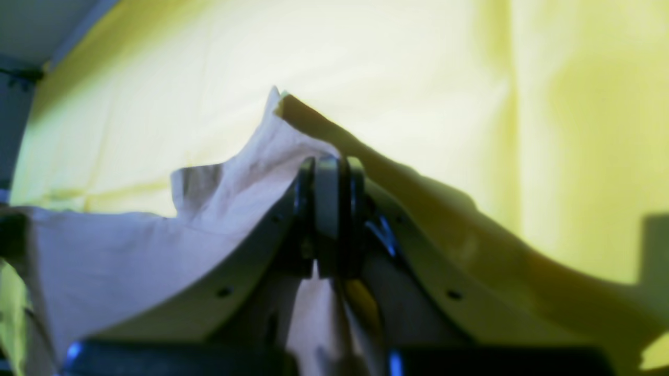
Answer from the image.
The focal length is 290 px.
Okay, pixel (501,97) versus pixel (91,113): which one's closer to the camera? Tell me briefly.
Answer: In the comparison between pixel (501,97) and pixel (91,113), the closer to the camera is pixel (501,97).
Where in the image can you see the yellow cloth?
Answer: (575,130)
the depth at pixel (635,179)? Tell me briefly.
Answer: The distance between the lens and pixel (635,179) is 10.1 cm.
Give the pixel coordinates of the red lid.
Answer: The camera can't see the red lid from here.
